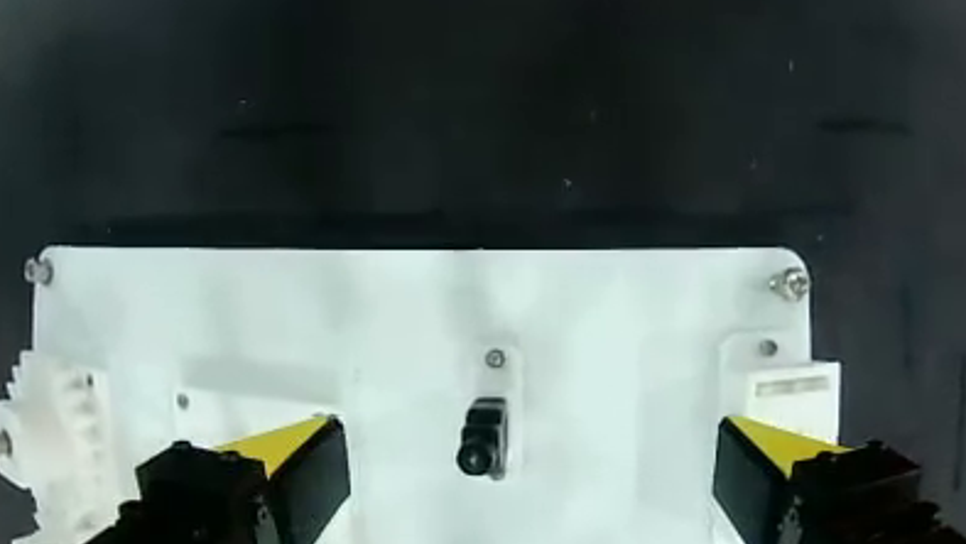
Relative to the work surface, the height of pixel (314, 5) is 0 cm.
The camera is 15 cm above the work surface.
